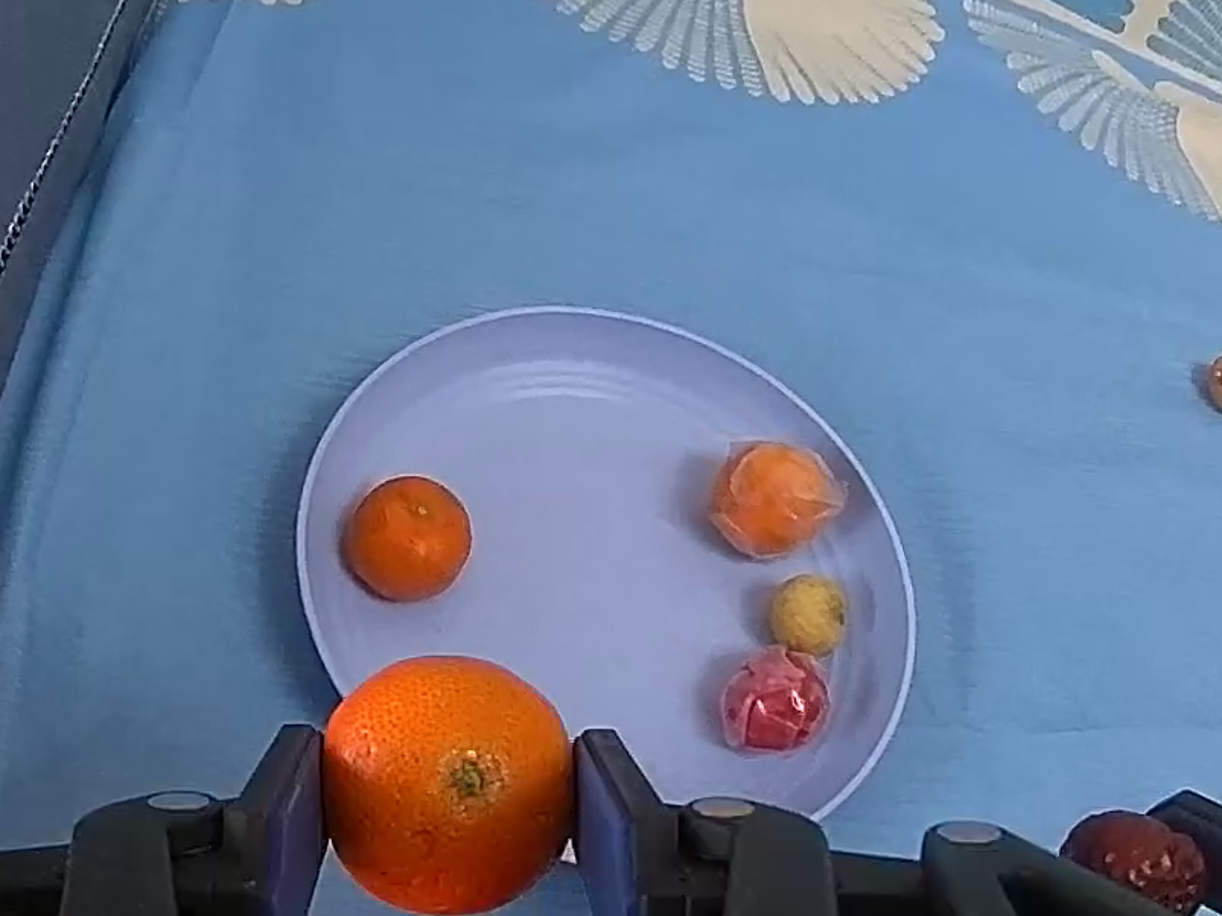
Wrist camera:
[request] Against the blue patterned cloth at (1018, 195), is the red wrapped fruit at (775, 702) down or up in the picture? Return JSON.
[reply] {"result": "down"}
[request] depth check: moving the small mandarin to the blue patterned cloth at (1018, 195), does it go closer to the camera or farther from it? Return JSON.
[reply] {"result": "farther"}
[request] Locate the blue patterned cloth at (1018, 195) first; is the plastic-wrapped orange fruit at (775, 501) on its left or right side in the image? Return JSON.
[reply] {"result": "left"}
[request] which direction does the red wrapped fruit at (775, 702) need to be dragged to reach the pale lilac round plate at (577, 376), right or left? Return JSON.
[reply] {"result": "left"}
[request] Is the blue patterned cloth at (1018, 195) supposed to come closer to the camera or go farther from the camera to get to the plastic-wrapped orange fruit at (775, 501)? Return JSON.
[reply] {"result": "closer"}
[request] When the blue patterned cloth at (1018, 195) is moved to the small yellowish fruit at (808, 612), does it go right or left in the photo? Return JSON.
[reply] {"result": "left"}
